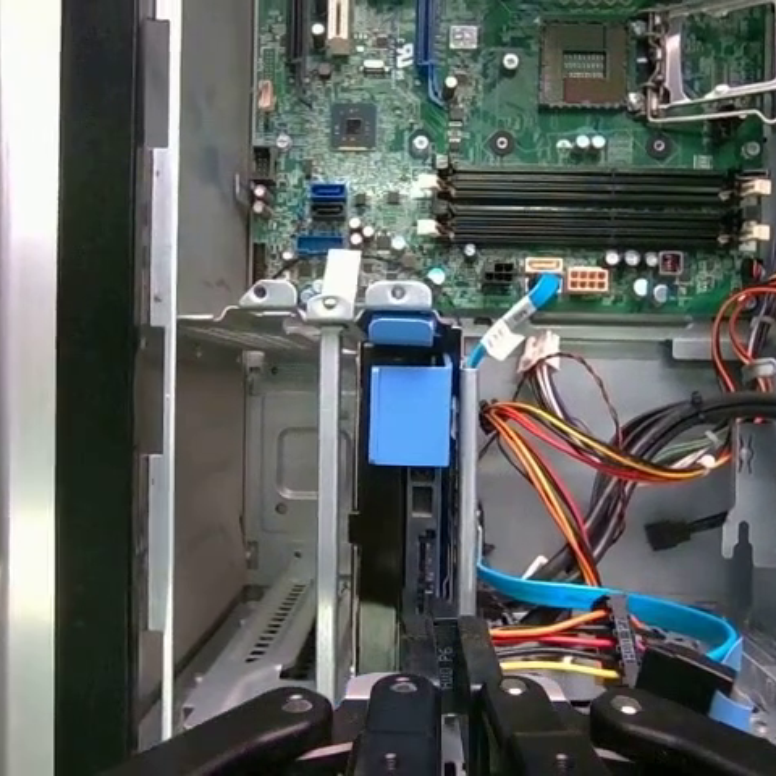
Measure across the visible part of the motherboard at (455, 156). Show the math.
True size ≈ 24.3 cm
Edge pixels: (254, 155), (762, 159)
Size in pixels = √((762 - 254)² + (159 - 155)²) = 508 px
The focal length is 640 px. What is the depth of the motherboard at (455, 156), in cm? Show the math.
Depth = focal length · true size / size in pixels = 640 · 24.3 / 508 = 30.6 cm
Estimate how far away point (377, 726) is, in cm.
9.7
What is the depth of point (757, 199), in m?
0.297
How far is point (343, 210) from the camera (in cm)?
30.3
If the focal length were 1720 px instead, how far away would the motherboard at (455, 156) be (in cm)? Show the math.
Depth = focal length · true size / size in pixels = 1720 · 24.3 / 508 = 82.3 cm
